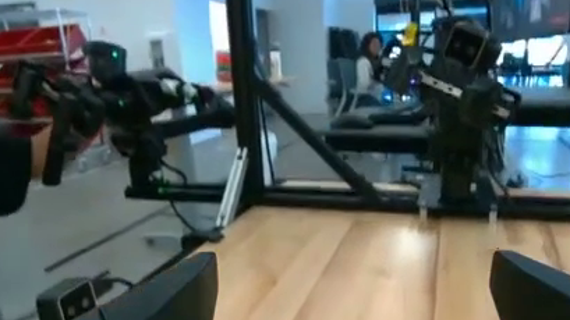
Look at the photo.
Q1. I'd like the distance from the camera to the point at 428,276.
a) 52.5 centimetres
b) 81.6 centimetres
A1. a) 52.5 centimetres

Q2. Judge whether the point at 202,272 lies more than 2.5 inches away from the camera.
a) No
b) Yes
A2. b) Yes

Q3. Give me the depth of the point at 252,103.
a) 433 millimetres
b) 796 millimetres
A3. b) 796 millimetres

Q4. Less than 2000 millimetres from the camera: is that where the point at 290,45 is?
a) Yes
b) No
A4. b) No

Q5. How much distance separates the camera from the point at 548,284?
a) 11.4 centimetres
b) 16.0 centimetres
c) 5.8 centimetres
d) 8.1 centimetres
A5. d) 8.1 centimetres

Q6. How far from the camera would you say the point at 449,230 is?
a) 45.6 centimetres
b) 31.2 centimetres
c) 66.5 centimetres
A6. c) 66.5 centimetres

